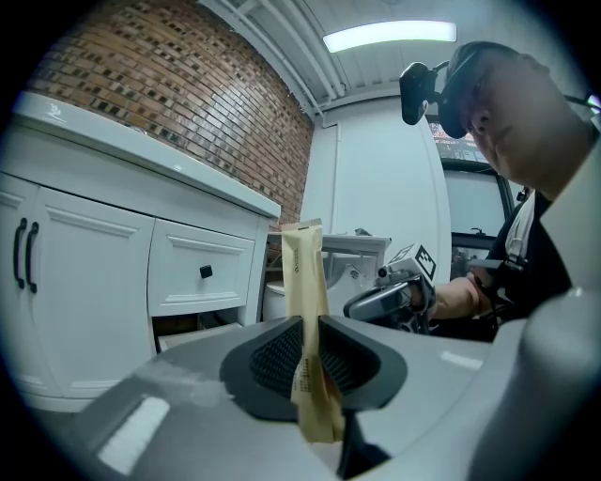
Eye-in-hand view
Report the depth value at the packet. A rough figure will do. Tell me briefly.
5 inches, roughly.
